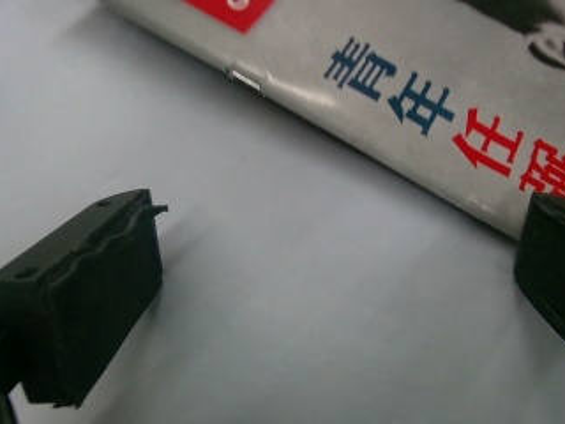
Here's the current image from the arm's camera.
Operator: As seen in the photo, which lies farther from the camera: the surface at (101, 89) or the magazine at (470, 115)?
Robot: It would be the surface at (101, 89).
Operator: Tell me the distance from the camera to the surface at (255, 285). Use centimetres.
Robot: Close to 9.5 cm.
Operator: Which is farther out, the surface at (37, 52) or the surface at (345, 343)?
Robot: That's the surface at (37, 52).
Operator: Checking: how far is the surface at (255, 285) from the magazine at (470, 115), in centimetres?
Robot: Estimated: 6.8 cm.
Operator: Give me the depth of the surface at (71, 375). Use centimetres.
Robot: Maybe 6.2 cm.
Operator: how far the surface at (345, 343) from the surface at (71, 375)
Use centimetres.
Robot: Somewhere around 5.5 cm.
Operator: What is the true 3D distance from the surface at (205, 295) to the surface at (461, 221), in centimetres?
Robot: Estimated: 6.9 cm.
